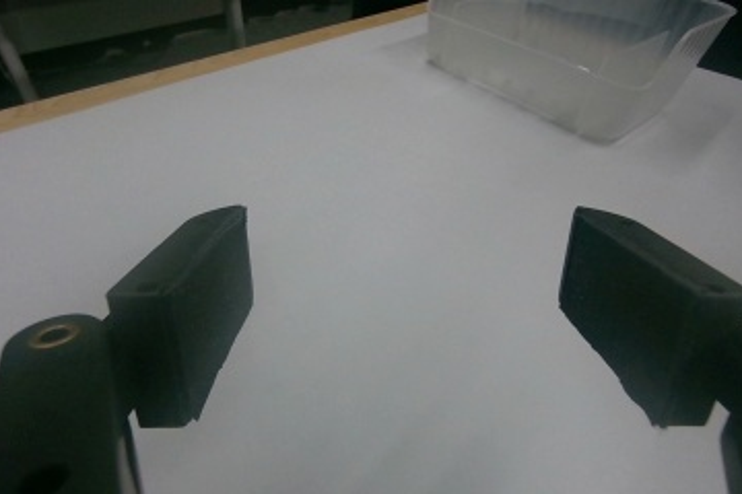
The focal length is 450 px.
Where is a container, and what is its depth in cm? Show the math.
Pixel: (578, 87)
Opposite edges: (446, 71), (689, 71)
Size in pixels = 689 - 446 = 243 px
True size ≈ 21.0 cm
Distance = focal length · true size / size in pixels = 450 · 21.0 / 243 = 38.9 cm
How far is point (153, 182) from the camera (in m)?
0.29
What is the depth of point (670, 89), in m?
0.39
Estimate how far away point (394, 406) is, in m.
0.19
